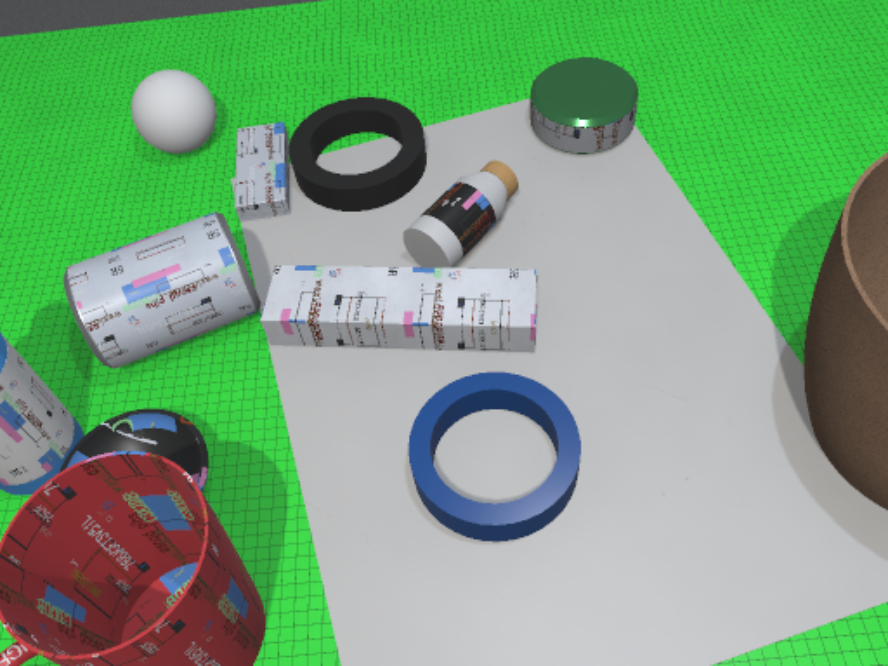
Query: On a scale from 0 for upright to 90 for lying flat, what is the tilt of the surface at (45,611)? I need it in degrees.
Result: 3°
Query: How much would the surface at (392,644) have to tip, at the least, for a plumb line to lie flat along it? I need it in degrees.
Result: 90°
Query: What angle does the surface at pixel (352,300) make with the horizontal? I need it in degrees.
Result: 0°
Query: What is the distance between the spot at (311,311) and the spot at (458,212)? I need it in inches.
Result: 4.9 in
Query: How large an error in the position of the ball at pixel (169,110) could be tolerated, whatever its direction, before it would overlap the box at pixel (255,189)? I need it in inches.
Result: 0.7 in
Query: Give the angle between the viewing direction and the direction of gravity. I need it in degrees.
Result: 36°
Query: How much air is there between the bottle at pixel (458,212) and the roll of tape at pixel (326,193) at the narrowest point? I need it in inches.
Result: 1.7 in
